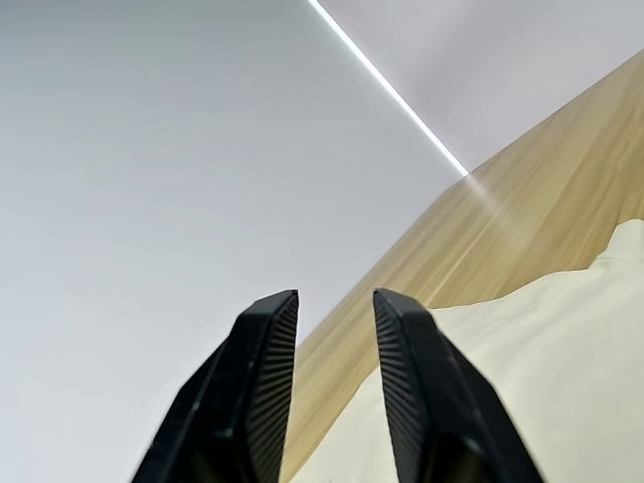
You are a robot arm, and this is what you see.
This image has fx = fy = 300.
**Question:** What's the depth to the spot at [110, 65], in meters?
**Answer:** Estimated at 0.650 meters.

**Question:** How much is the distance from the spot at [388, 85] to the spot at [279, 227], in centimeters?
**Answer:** Somewhere around 57.5 centimeters.

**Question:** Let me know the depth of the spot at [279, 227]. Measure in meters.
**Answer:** Looks like 0.709 meters.

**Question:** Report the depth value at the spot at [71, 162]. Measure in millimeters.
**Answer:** It's about 584 millimeters away.

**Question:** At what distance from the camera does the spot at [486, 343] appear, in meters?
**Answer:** The camera is 0.268 meters from the spot at [486, 343].

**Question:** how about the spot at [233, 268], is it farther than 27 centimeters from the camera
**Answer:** yes

